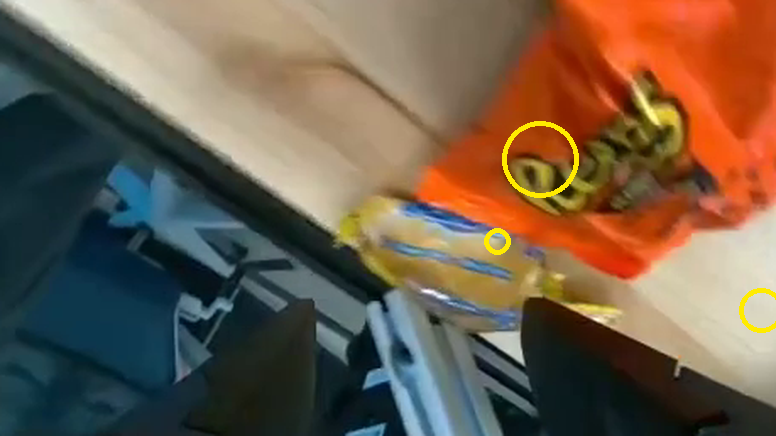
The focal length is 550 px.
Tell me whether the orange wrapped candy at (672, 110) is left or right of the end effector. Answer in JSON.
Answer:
{"estimate": "right"}
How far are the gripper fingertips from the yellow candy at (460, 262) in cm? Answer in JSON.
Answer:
{"estimate_cm": 2.9}
